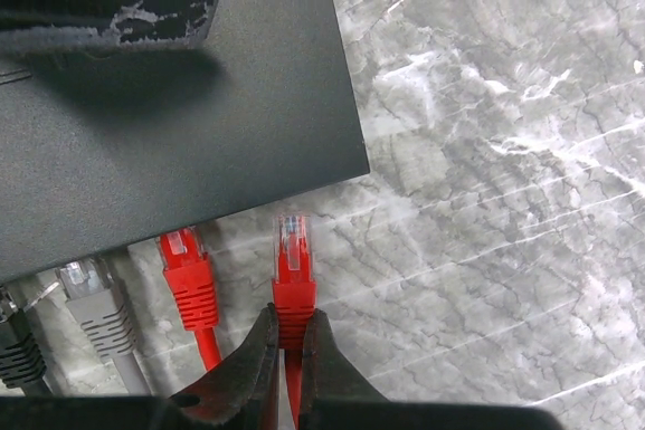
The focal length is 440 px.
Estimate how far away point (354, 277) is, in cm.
15.7
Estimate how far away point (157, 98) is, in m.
0.107
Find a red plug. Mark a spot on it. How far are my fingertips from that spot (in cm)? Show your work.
Where the fingertips would meet: pixel (294, 320), depth ≈ 14.9 cm
Red plug: pixel (188, 268), depth ≈ 12.9 cm
Ahead = object depth − fingertip depth = 12.9 − 14.9 = -2.0 cm
Right of the fingertips ≈ -3.0 cm
Down from the fingertips ≈ -1.8 cm
Straight-line distance = √(ahead² + right² + down²) = √((-2.0)² + (-3.0)² + (-1.8)²) = 4.0 cm
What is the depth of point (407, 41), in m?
0.139
